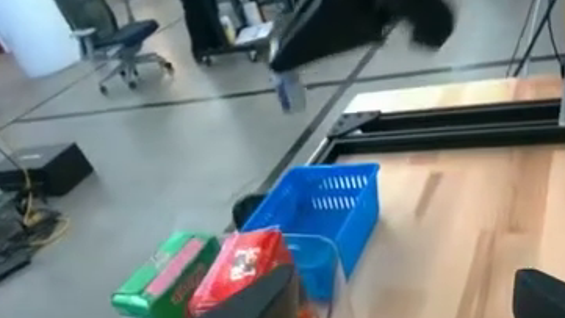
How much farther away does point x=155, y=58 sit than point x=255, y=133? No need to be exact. 6 feet
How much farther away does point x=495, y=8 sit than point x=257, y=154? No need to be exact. 2 feet
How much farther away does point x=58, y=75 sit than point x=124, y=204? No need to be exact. 9 feet
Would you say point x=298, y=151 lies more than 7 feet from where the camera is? yes
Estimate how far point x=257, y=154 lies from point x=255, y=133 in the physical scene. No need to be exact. 1 foot
